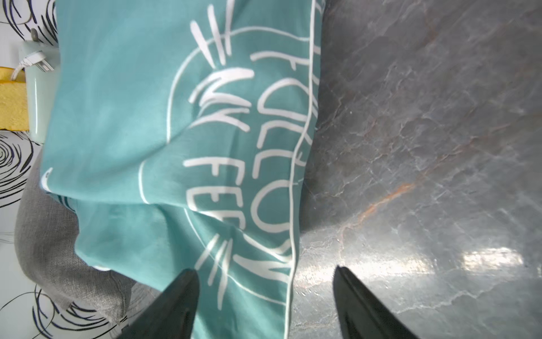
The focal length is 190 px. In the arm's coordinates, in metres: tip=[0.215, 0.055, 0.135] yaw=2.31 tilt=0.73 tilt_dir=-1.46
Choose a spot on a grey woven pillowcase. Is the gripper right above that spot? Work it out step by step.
Grey woven pillowcase: pixel (70, 281)
Spot straight below the gripper: (339, 214)
Offset right in the image: about -0.329 m
Offset up in the image: about -0.114 m
Image right, in the arm's axes = (cos(yaw), sin(yaw)) = (cos(2.31), sin(2.31)) = (-0.674, 0.739)
Image up, in the arm's axes = (-sin(yaw), cos(yaw)) = (-0.739, -0.674)
Move = offset right * image right + offset up * image up = -0.329 * (-0.674, 0.739) + (-0.114) * (-0.739, -0.674) = (0.306, -0.166) m
Target = tip + move = (0.215, 0.055) + (0.306, -0.166) = (0.521, -0.111) m
Length of the move = sqrt(0.306^2 + (-0.166)^2) = 0.348 m
Lined up (within 0.02 m)? 0.348 >= 0.02, so no
